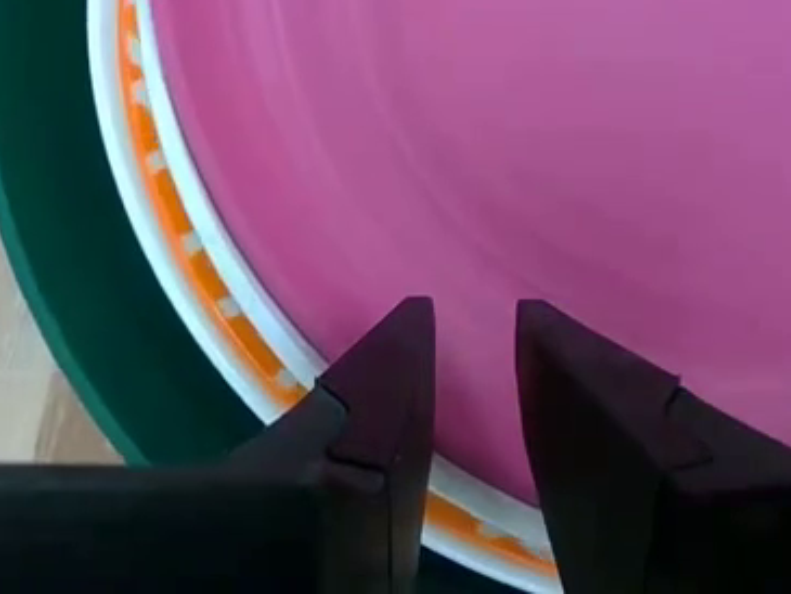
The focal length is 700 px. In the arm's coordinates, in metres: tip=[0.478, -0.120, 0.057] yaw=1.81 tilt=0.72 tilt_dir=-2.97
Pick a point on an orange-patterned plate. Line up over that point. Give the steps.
Orange-patterned plate: pixel (193, 256)
Where the gripper would land: (468, 337)
Gap right in the image: about -0.044 m
Gap up in the image: about 0.012 m
Image right, in the arm's axes = (cos(yaw), sin(yaw)) = (cos(1.81), sin(1.81)) = (-0.237, 0.972)
Image up, in the arm's axes = (-sin(yaw), cos(yaw)) = (-0.972, -0.237)
Move = gap right * image right + gap up * image up = -0.044 * (-0.237, 0.972) + 0.012 * (-0.972, -0.237) = (-0.001, -0.046) m
Goal = tip + move = (0.478, -0.120) + (-0.001, -0.046) = (0.477, -0.166) m
Distance to move = sqrt((-0.001)^2 + (-0.046)^2) = 0.046 m
Lined up before the move (within 0.02 m)? 0.046 >= 0.02, so no
